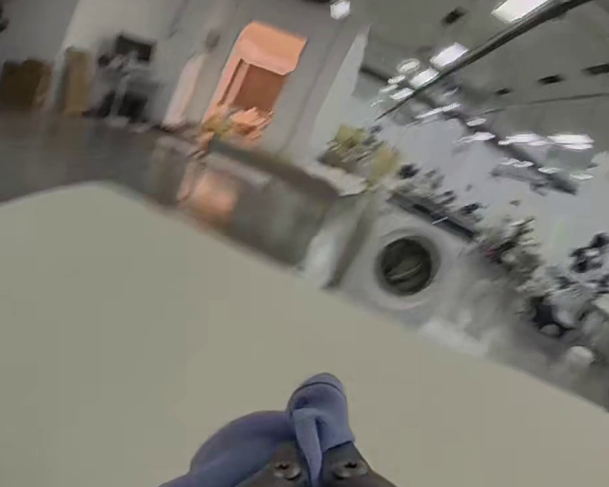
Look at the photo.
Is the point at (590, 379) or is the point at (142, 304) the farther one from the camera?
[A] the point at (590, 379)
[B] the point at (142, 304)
A
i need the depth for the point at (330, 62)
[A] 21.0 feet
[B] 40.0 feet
A
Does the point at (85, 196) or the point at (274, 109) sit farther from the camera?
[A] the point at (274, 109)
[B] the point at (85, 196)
A
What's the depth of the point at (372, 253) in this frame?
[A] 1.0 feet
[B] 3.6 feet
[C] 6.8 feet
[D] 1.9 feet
C
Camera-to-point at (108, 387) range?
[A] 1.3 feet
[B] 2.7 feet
A
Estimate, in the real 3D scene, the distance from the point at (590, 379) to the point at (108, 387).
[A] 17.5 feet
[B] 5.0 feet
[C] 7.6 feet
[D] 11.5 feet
A
